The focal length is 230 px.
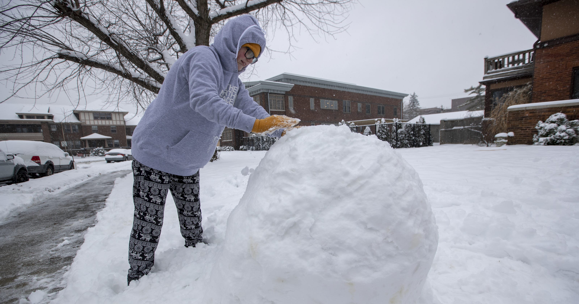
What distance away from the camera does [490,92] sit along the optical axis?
12586 mm

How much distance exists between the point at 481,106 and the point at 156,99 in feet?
84.8

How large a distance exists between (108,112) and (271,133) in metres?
44.1

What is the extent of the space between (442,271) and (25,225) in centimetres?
543

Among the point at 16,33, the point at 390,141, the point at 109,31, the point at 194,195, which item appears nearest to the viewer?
the point at 194,195

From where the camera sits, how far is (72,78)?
21.0ft

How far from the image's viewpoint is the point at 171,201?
3.89 m

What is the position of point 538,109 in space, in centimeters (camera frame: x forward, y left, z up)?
(732, -796, 135)

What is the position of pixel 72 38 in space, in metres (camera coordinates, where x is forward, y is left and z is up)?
(5.89, 5.57, 2.93)

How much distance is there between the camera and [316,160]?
3.88 ft

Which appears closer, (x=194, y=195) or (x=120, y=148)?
(x=194, y=195)

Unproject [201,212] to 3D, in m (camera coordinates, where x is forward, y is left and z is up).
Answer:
(2.74, 1.05, -0.72)

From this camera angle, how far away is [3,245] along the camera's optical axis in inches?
108

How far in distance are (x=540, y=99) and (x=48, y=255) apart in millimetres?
14914

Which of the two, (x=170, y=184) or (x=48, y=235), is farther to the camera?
(x=48, y=235)

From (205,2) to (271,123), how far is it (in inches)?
275

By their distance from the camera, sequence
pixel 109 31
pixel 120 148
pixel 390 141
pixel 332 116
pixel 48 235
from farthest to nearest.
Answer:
pixel 120 148, pixel 332 116, pixel 390 141, pixel 109 31, pixel 48 235

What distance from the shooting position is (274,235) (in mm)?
1067

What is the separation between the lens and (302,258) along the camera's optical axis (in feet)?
3.32

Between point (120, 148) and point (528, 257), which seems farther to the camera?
point (120, 148)

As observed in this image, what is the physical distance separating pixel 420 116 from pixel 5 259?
17064 millimetres

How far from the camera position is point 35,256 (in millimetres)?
2418

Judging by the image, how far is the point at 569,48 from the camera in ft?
28.9
